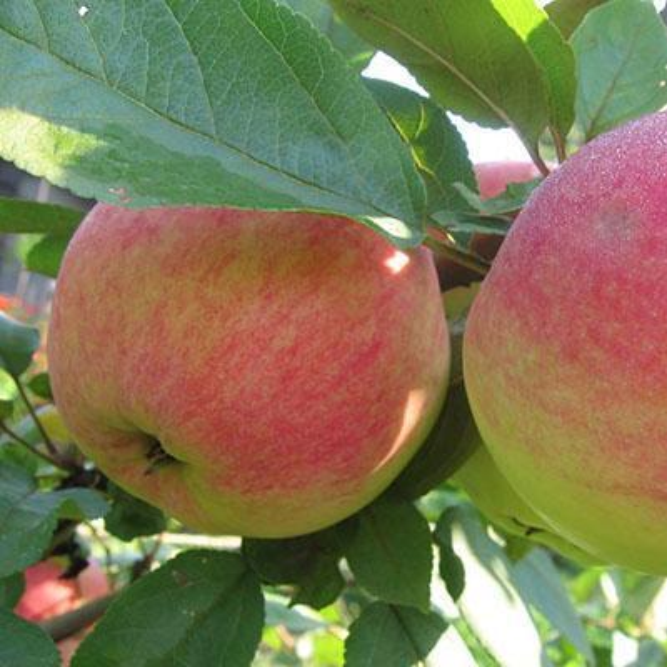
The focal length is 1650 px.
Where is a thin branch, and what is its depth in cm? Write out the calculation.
Pixel: (35, 419)
Edge pixels: (14, 376), (55, 457)
Span in pixels = √((55 − 14)² + (457 − 376)²) = 91 px
Actual span ≈ 2.1 cm
Depth = focal length × actual span / span in pixels = 1650 × 2.1 / 91 = 38.1 cm
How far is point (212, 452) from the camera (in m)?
0.298
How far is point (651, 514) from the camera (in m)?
0.277
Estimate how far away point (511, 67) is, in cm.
32.0
